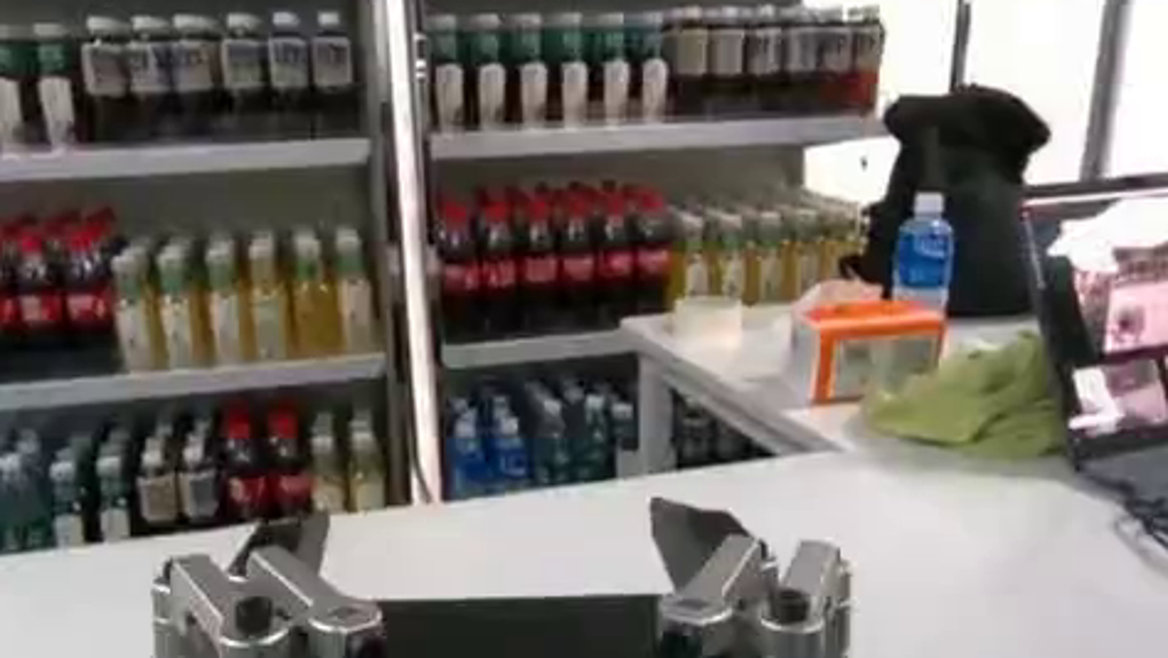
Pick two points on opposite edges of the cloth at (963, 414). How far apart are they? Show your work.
Real size ≈ 9.5 cm
Edge pixels: (946, 357), (976, 454)
Apparent size = √((976 - 946)² + (454 - 357)²) = 102 px
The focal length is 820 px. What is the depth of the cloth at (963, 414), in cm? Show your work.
Distance from the camera = focal length · real size / apparent size = 820 · 9.5 / 102 = 76.4 cm
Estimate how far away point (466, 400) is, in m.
1.594
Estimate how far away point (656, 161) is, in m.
1.769
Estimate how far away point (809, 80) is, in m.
1.504
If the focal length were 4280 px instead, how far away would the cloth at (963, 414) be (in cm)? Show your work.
Distance from the camera = focal length · real size / apparent size = 4280 · 9.5 / 102 = 398.6 cm
